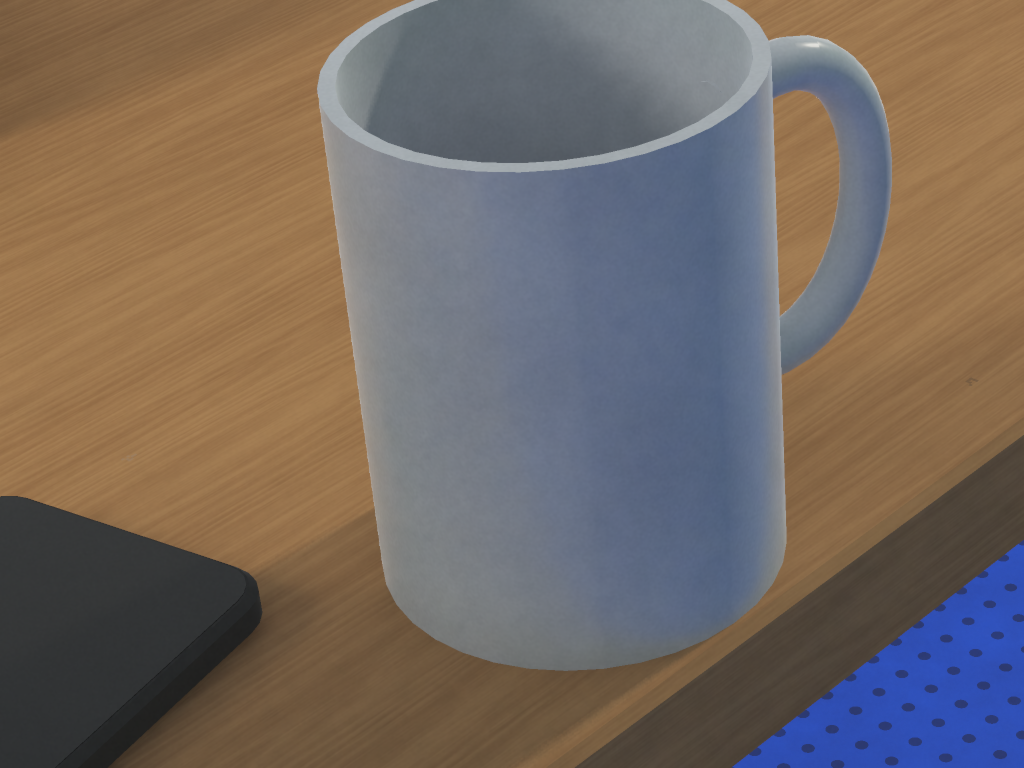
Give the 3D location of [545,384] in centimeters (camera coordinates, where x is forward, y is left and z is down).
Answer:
(41.5, -0.5, 0.0)

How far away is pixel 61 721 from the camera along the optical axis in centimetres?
43.4

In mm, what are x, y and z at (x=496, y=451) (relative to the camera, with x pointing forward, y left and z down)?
(425, 3, 11)

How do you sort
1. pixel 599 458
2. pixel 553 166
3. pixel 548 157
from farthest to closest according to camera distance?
pixel 548 157, pixel 599 458, pixel 553 166

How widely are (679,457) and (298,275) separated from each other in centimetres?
16.7

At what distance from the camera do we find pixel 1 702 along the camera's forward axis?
0.440 metres

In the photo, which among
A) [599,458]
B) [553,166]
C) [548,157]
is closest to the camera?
[553,166]

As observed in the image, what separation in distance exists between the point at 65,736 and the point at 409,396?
0.267ft

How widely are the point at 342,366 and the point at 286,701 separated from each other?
0.359 ft

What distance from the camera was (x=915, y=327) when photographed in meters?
0.533

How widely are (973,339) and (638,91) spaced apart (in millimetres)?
106

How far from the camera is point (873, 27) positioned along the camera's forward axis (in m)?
0.656

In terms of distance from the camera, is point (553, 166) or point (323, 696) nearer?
point (553, 166)

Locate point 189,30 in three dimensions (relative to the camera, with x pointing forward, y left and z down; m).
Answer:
(0.691, 0.087, -0.095)

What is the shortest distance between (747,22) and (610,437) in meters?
0.075

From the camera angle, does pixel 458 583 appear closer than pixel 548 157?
Yes

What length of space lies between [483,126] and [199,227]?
0.145m

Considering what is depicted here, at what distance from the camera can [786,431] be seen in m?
0.504

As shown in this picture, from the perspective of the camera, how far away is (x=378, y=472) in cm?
45.2

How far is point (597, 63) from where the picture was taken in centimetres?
46.3

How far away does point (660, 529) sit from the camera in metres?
0.434

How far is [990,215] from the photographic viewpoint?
0.570 m

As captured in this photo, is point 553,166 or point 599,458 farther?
point 599,458
